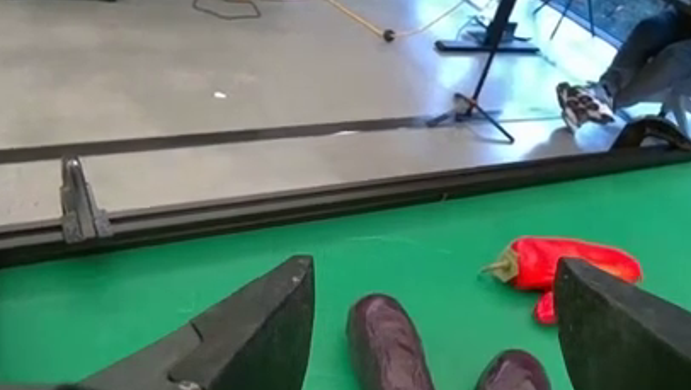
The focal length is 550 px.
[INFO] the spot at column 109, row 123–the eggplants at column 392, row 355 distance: 1658 mm
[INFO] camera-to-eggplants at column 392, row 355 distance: 296 mm
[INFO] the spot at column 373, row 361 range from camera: 298 mm
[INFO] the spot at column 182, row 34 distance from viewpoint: 2271 mm
